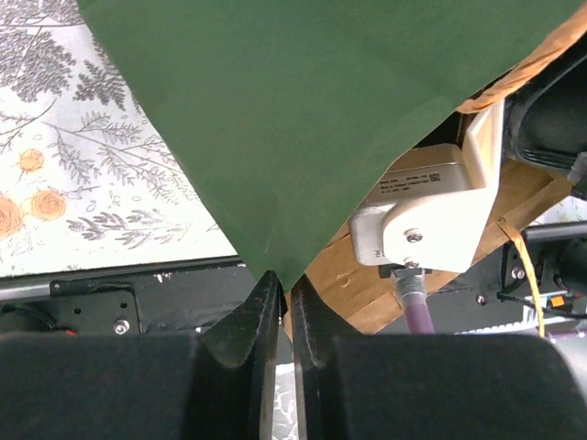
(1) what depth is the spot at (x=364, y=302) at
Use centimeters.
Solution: Depth: 20.6 cm.
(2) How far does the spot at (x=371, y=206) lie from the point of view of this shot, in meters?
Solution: Looks like 0.128 m.
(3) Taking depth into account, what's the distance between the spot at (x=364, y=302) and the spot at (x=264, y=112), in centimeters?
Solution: Just about 11.3 cm.
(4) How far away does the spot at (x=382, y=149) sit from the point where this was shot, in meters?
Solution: About 0.121 m from the camera.
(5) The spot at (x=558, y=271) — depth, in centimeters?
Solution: The spot at (x=558, y=271) sits about 47.5 cm away.
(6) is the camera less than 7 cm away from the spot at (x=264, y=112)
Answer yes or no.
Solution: no
